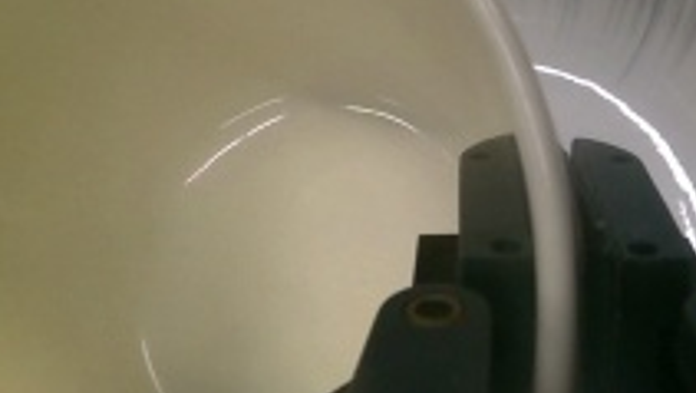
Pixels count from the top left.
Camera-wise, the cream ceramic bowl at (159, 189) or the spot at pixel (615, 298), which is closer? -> spot at pixel (615, 298)
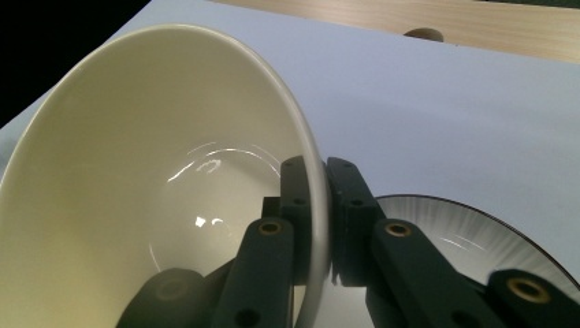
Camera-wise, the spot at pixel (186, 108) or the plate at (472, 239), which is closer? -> spot at pixel (186, 108)
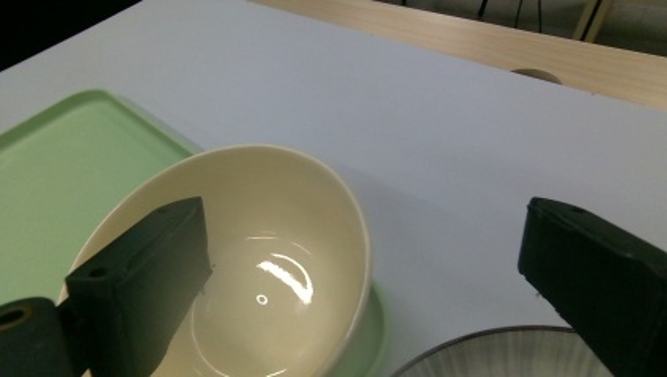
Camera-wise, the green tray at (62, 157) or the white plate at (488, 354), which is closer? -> white plate
